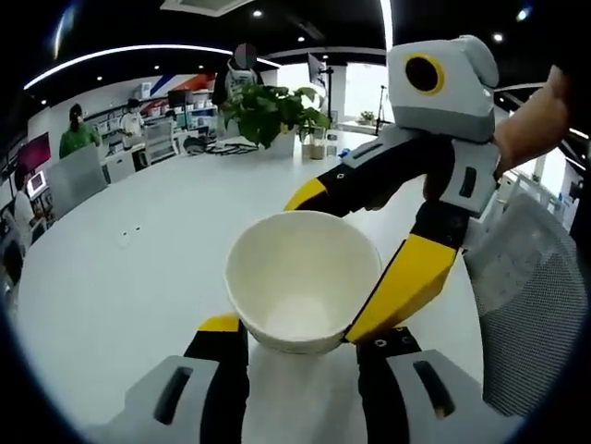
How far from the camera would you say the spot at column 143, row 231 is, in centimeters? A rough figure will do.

29 centimeters.

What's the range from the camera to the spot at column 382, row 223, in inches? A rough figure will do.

13 inches.

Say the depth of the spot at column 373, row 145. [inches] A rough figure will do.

5 inches.

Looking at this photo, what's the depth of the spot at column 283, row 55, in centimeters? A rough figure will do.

407 centimeters.

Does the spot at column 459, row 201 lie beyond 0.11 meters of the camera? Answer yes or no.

No.

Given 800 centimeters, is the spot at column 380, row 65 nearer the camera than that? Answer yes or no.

Yes.

